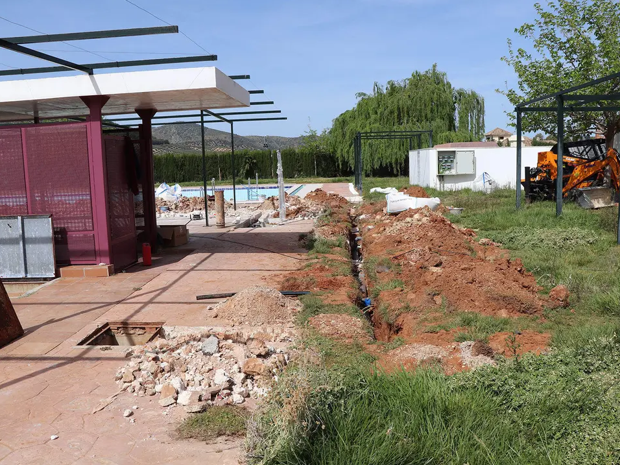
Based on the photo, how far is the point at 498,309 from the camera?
634 centimetres

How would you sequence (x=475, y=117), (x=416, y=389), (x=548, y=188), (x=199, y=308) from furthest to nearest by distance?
(x=475, y=117), (x=548, y=188), (x=199, y=308), (x=416, y=389)

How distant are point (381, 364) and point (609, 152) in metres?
12.2

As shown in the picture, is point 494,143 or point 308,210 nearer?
point 308,210

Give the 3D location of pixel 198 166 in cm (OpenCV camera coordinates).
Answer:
(-839, -499, 4111)

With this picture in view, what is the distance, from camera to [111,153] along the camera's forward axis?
9572 mm

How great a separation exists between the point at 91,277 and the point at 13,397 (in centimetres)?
462

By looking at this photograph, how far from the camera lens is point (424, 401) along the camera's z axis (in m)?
3.64

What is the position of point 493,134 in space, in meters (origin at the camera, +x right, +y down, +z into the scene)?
(21.10, -11.27, 62.01)

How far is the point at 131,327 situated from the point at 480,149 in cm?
1914

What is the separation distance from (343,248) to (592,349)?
7.14 m

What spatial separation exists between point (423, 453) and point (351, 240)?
11.3 m

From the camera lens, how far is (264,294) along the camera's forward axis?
656 centimetres

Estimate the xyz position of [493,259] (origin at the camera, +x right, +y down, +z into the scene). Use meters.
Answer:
(3.08, 0.45, 9.03)

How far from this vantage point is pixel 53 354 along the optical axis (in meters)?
5.52

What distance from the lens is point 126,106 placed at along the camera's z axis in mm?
10802

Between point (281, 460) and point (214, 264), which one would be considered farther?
point (214, 264)

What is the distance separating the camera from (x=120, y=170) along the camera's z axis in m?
9.90

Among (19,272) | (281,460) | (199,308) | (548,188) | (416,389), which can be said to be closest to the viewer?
(281,460)

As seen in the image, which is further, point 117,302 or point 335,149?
point 335,149

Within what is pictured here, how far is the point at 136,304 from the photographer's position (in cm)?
722

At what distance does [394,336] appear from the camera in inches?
251

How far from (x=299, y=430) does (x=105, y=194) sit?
6.77 m
